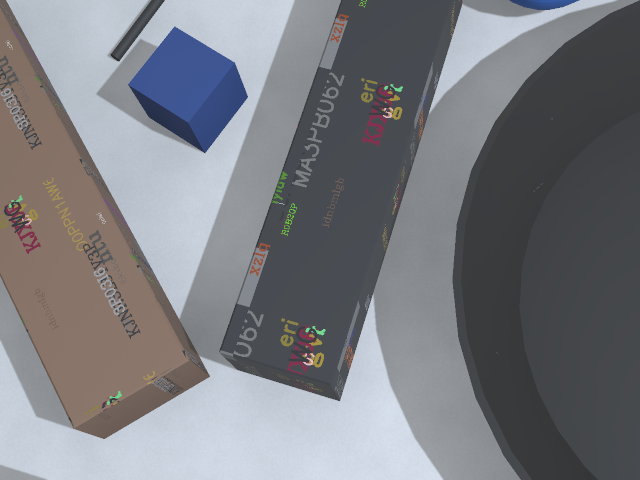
What's the depth of point 115,18 in this frame?
43.5 cm

How far away from the viewer does point 590,420 sit?
35.7 cm

Tell me whether point 459,251 is closer to the camera than point 241,99. (Y/N)
Y

